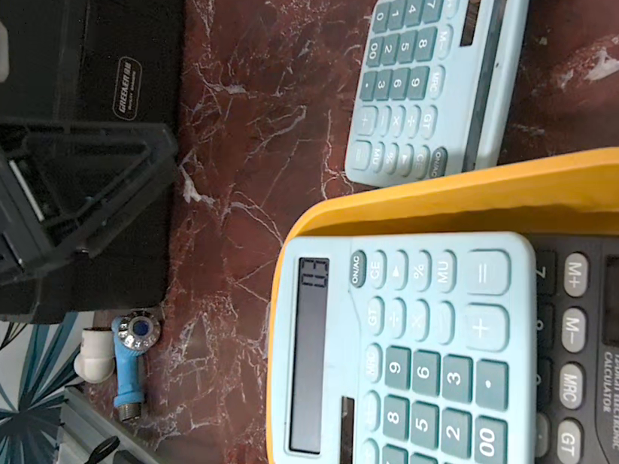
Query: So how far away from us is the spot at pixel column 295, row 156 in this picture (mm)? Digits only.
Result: 422
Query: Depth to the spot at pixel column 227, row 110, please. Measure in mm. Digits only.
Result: 517
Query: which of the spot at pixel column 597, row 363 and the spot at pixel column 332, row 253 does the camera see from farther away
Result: spot at pixel column 332, row 253
